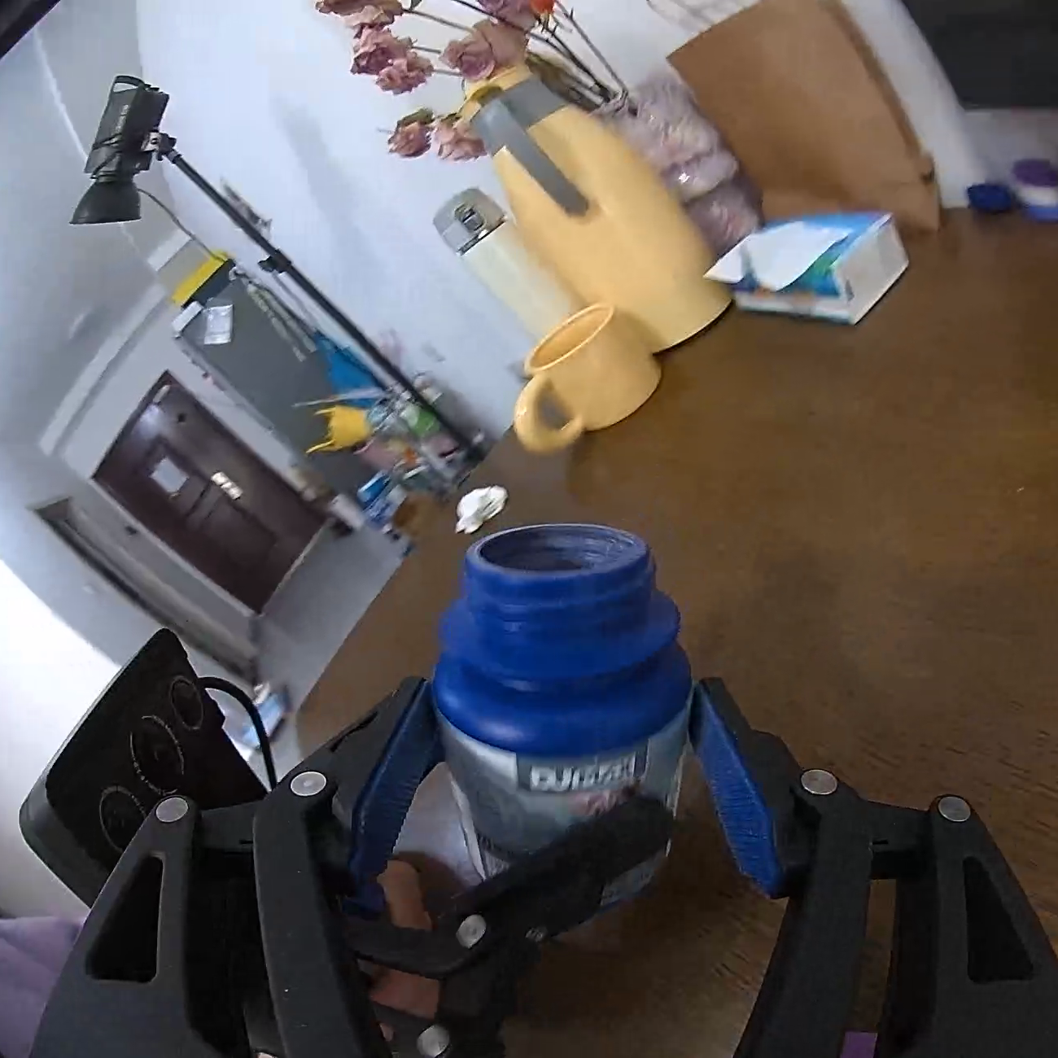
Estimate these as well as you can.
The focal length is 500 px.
What's the grasp width for the blue jar? Measure in cm.
Around 5.5 centimeters, I'd say.

What's the range from the camera to the yellow mug at [597, 369]? Measure in cm.
The depth is 36.9 centimeters.

